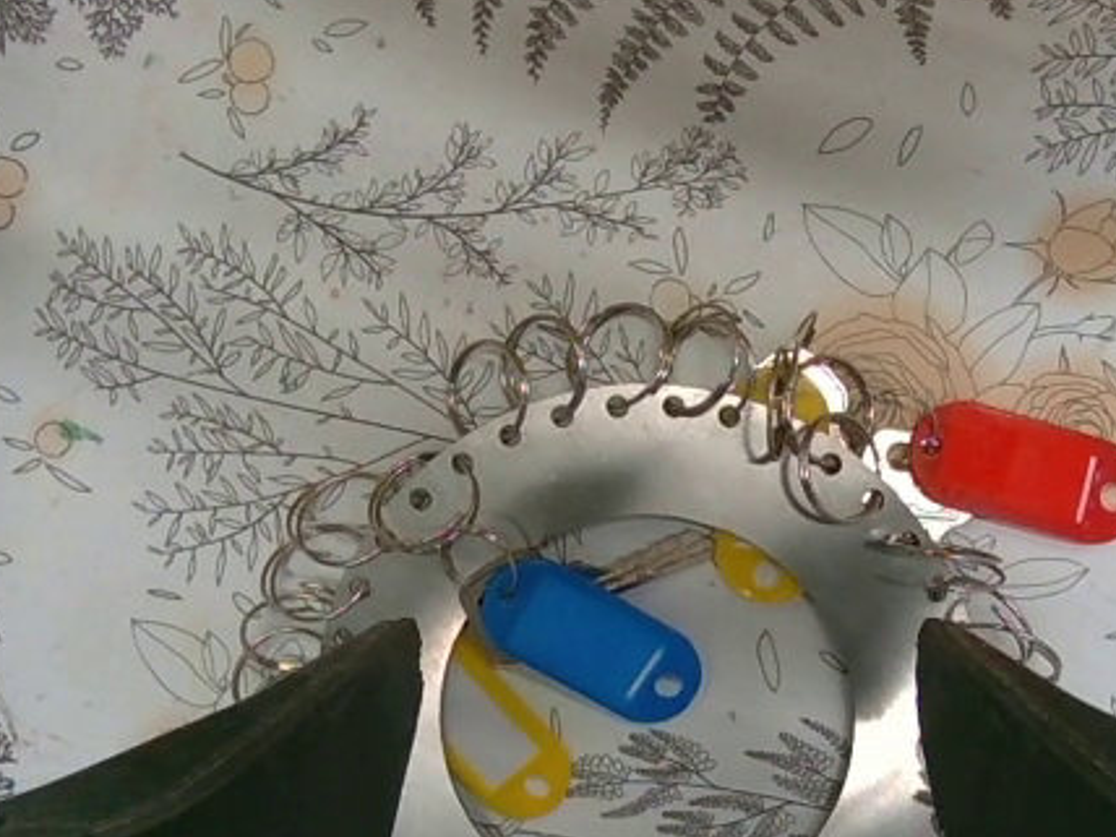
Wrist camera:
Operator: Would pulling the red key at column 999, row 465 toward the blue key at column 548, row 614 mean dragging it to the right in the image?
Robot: no
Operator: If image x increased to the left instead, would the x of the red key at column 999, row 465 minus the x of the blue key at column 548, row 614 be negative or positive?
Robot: negative
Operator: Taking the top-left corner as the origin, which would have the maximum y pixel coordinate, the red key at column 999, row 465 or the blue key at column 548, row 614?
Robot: the blue key
